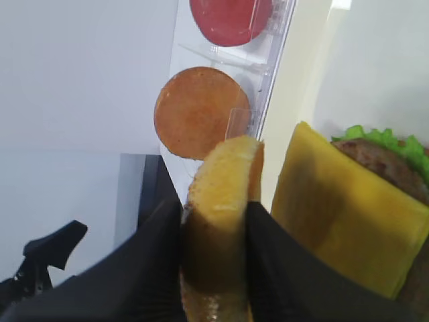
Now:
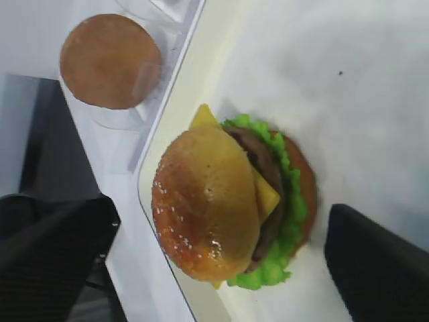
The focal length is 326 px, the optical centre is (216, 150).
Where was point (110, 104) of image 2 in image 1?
[202, 156]
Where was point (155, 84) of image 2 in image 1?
[246, 130]
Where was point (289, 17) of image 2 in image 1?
[392, 8]
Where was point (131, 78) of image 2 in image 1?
[220, 126]
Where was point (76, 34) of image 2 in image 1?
[167, 90]
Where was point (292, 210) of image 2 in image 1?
out of view
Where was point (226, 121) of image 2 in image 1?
[332, 139]
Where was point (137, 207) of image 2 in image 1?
hidden
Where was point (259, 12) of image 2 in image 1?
[352, 19]
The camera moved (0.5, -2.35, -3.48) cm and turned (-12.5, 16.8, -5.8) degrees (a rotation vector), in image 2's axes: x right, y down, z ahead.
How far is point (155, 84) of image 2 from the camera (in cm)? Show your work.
In image 1: (246, 130)
Lens distortion: small
Corrected for the turn = (246, 130) rotated by (12.5, -16.8, 5.8) degrees = (154, 53)
Disparity in y = 53 - 84 = -31 px
Pixels from centre = 53 - 150 = -97 px
Depth = (focal length × move down - pixels from centre × move ahead) / disparity = (326 × (-2.35) - (-97) × (-3.48)) / (-31) = (-766.1 - 337.56) / (-31) = -1103.66 / (-31) = 35.6 cm
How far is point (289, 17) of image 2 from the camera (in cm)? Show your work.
In image 1: (392, 8)
Lens distortion: small
Corrected for the turn = (392, 8) rotated by (12.5, -16.8, 5.8) degrees = (312, -49)
Disparity in y = -49 - 17 = -66 px
Pixels from centre = -49 - 150 = -199 px
Depth = (focal length × move down - pixels from centre × move ahead) / disparity = (326 × (-2.35) - (-199) × (-3.48)) / (-66) = (-766.1 - 692.52) / (-66) = -1458.62 / (-66) = 22.1 cm
